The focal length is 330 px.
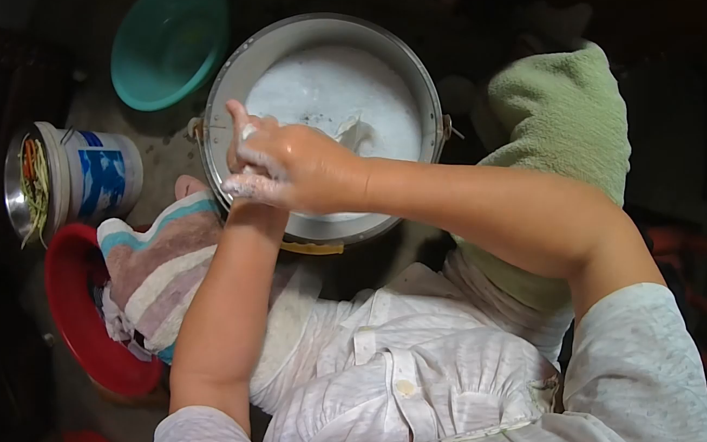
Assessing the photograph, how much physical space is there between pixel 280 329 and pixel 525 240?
30.0cm

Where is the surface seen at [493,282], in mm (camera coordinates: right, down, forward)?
(154, 66, 338)

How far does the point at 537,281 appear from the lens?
30.6cm

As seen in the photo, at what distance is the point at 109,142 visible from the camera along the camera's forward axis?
27.96 inches

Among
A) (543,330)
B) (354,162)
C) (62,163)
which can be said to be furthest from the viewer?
(62,163)

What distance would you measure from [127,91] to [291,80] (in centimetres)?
51.0

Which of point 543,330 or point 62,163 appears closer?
point 543,330

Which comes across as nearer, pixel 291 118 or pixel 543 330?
pixel 543 330

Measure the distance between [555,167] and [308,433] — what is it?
30.5cm

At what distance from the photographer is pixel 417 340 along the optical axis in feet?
1.017

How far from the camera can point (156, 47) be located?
687 mm

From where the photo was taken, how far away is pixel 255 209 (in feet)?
0.992

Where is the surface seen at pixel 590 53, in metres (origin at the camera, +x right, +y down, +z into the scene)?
(0.216, -0.146, 0.212)

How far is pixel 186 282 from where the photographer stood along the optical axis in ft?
1.124

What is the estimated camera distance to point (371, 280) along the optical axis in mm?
752

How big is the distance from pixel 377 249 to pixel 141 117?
0.748 metres

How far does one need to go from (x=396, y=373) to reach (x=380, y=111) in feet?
1.263

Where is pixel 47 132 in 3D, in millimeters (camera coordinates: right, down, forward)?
(-663, -200, 480)

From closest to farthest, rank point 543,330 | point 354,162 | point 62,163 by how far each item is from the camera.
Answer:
point 354,162 < point 543,330 < point 62,163

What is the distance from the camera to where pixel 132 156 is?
0.756m

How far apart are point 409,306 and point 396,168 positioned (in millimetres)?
178

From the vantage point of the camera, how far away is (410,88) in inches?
18.88

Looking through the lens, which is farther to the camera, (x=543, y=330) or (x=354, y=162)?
(x=543, y=330)
